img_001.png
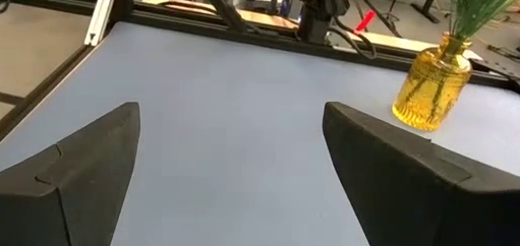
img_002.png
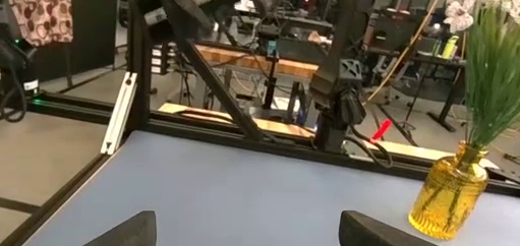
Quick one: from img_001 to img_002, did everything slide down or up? Down.
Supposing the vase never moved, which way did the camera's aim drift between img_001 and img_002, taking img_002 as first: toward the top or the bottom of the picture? The bottom.
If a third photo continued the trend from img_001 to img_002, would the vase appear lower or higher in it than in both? Lower.
